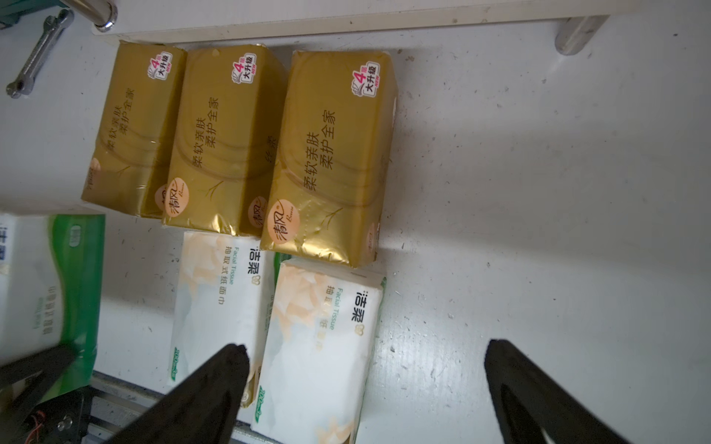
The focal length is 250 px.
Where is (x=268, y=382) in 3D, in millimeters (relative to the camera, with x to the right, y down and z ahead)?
(-77, 128, 206)

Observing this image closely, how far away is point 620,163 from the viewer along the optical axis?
21.2cm

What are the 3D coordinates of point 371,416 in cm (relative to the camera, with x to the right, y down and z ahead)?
(1.1, 17.8, 23.9)

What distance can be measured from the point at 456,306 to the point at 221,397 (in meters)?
0.20

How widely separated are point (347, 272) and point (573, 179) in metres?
0.21

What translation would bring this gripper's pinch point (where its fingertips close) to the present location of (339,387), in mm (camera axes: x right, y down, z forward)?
(-18, 73, 99)

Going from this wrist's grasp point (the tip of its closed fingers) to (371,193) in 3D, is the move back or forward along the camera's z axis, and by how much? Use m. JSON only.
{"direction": "forward", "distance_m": 0.100}

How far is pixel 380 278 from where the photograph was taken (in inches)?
9.02

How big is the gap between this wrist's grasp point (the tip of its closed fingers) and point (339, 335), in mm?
109

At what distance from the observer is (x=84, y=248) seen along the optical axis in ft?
0.67

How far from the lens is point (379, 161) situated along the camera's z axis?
20.7cm

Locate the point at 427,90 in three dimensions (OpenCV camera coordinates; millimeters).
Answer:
(67, -119, 250)

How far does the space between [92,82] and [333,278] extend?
44.4 centimetres

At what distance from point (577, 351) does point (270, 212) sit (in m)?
0.28

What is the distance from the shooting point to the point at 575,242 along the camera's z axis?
21.5 cm

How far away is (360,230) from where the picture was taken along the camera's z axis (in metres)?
0.19

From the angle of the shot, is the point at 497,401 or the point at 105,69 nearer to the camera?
the point at 497,401

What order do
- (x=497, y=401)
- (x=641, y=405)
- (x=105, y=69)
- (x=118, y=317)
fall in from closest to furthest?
1. (x=497, y=401)
2. (x=641, y=405)
3. (x=118, y=317)
4. (x=105, y=69)

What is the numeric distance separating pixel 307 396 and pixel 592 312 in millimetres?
244

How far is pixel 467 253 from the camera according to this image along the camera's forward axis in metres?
0.23

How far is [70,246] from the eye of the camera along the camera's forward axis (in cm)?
19.6

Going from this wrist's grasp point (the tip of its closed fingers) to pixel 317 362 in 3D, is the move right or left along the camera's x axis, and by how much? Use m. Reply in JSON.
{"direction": "left", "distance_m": 0.035}

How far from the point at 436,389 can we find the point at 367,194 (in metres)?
0.18

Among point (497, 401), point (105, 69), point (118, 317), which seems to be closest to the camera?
point (497, 401)

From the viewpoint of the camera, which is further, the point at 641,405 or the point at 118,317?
the point at 118,317

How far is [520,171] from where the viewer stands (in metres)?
0.23

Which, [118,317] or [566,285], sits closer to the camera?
[566,285]
